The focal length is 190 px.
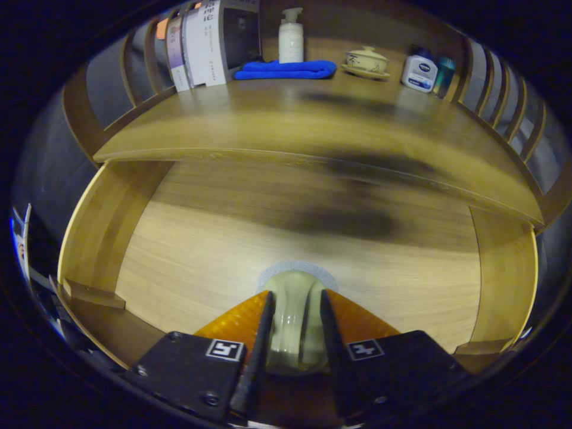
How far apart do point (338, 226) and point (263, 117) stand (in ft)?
0.462

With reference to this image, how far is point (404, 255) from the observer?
173 mm

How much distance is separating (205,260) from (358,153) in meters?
0.177

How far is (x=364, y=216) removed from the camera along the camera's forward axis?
20.2 cm

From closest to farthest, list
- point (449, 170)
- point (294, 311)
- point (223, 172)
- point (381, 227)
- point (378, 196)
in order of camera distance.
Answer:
point (449, 170)
point (294, 311)
point (381, 227)
point (378, 196)
point (223, 172)

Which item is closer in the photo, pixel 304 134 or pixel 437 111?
pixel 304 134

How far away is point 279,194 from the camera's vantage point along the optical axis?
0.730 ft

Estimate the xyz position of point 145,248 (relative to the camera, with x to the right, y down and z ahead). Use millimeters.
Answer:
(-181, 47, 191)

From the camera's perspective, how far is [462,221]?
0.616 feet

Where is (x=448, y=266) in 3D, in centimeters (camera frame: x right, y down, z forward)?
(19.4, 7.2, 15.9)

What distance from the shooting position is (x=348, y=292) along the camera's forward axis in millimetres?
159

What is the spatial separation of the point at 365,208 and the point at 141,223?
295 mm

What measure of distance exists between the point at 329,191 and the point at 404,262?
0.127 metres

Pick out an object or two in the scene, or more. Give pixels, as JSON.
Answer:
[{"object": "white lotion bottle", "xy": [420, 72]}, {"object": "white pump bottle", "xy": [291, 37]}, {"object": "teal bottle", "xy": [444, 74]}, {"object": "folded blue cloth", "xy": [285, 70]}, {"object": "wooden drawer", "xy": [103, 232]}, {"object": "saucer", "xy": [367, 75]}]

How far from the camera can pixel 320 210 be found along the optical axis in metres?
0.208

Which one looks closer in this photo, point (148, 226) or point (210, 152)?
point (210, 152)

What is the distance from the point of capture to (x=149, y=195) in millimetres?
228

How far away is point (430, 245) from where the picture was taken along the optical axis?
176mm
